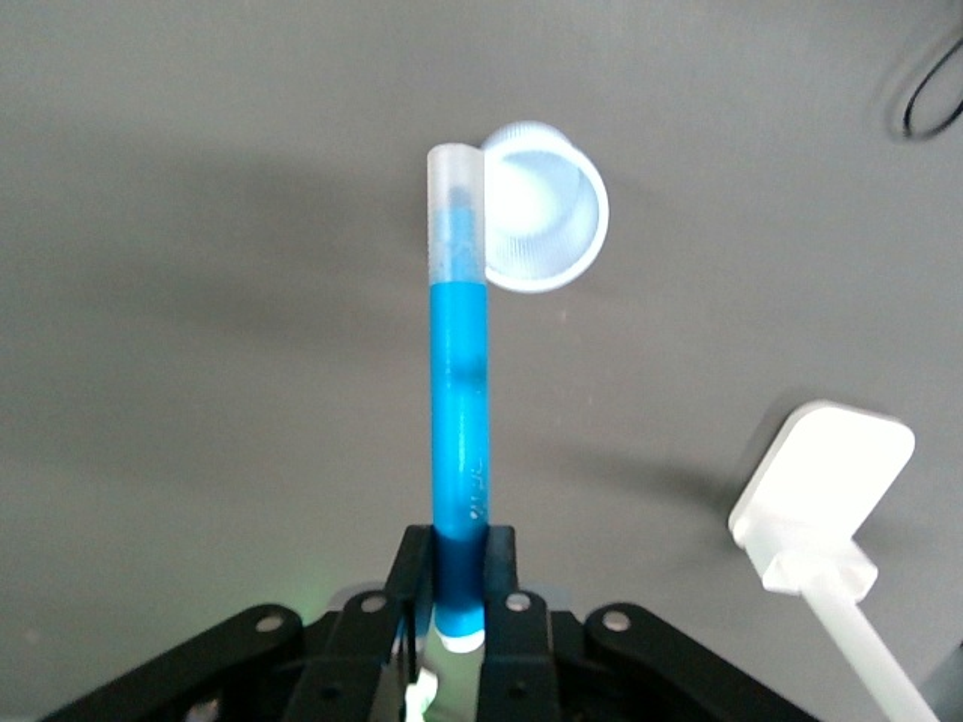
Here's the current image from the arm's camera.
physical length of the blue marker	13.3 cm
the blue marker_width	1.4 cm
